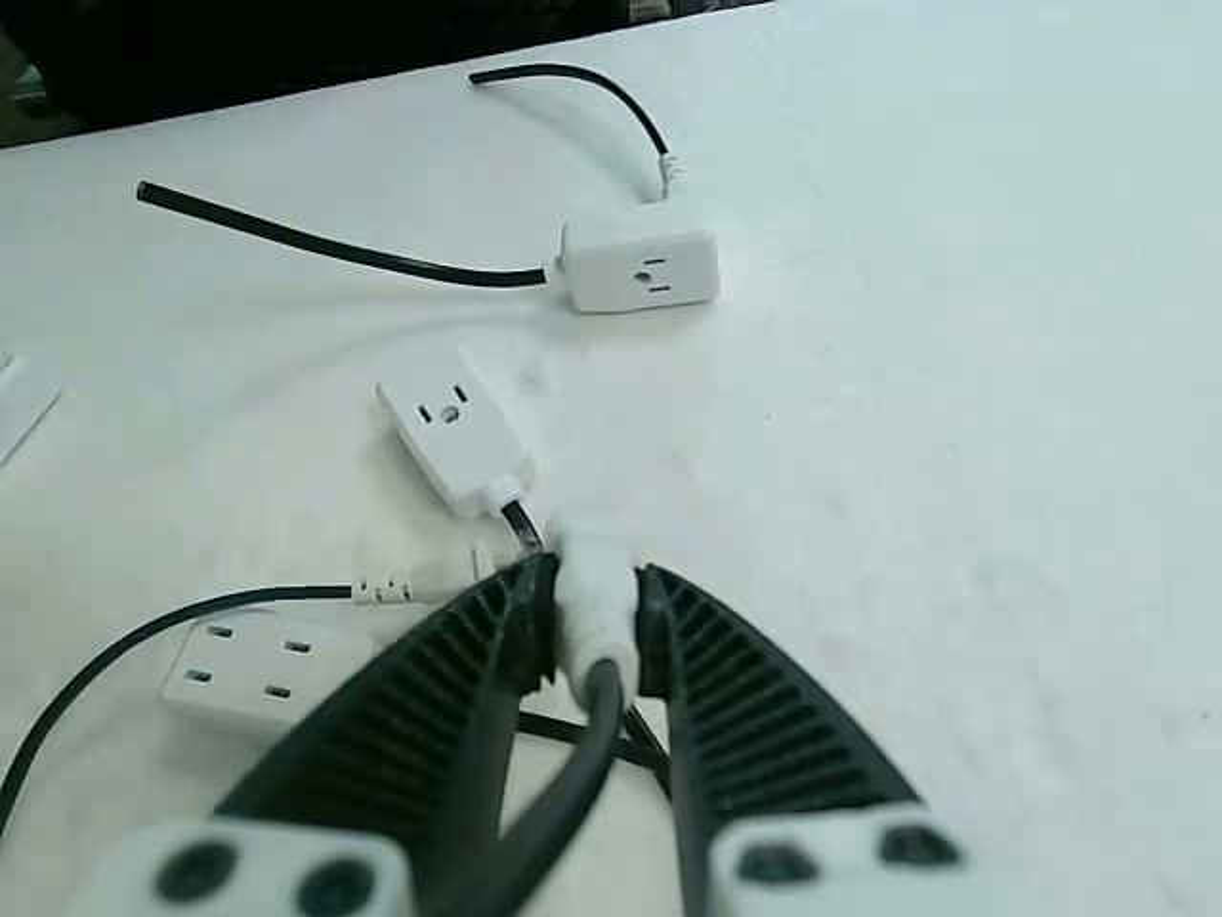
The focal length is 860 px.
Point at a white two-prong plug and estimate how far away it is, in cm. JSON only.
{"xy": [589, 600], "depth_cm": 12.7}
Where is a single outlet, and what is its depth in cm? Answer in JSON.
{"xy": [451, 428], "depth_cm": 25.0}
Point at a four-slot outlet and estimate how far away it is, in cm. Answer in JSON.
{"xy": [249, 667], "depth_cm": 21.8}
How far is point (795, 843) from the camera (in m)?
0.076
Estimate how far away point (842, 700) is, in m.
0.216
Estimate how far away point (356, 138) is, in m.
0.371
